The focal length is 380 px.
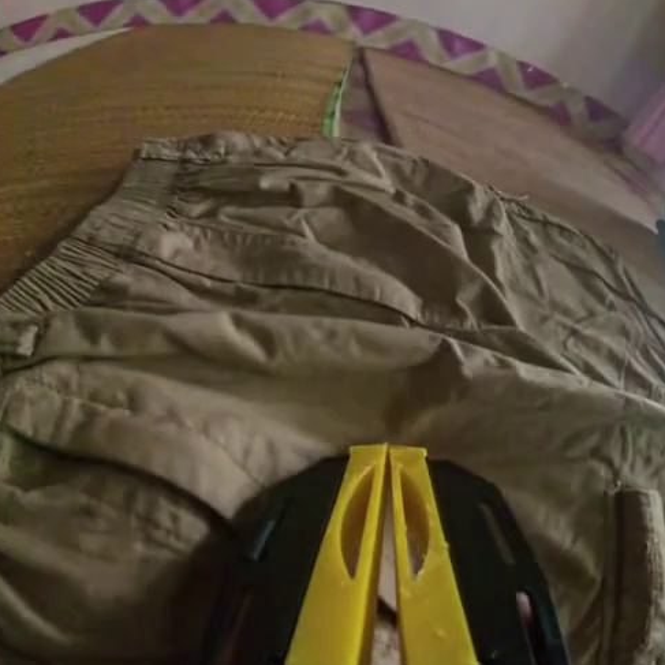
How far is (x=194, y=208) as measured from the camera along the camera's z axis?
27.4cm

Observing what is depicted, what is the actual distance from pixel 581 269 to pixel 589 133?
5.919 ft

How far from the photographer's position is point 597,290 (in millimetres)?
378

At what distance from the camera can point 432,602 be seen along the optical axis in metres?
0.059

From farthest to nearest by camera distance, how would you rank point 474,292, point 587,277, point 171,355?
1. point 587,277
2. point 474,292
3. point 171,355

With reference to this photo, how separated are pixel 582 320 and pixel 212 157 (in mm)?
367

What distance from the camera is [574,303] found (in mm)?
345

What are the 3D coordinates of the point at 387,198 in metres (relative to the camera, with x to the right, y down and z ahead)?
(0.045, -0.120, 0.337)

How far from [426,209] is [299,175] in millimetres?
117

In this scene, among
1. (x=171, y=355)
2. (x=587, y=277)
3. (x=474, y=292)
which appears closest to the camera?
(x=171, y=355)

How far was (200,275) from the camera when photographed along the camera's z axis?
0.754 ft

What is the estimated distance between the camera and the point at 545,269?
36.4 centimetres

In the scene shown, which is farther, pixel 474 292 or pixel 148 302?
pixel 474 292

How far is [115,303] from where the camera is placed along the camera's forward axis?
0.626ft

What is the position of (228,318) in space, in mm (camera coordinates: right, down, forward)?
(-52, -8, 194)

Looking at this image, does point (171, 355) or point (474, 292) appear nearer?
point (171, 355)

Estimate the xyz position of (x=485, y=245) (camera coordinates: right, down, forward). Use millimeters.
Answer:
(141, -88, 349)

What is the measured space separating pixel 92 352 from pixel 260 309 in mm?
93

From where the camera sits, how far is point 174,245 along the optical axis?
241 millimetres

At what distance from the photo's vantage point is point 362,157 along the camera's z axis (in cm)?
35.1

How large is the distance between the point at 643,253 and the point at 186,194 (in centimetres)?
68.0

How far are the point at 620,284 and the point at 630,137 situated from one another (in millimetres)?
1693

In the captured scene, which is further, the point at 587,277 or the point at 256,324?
the point at 587,277
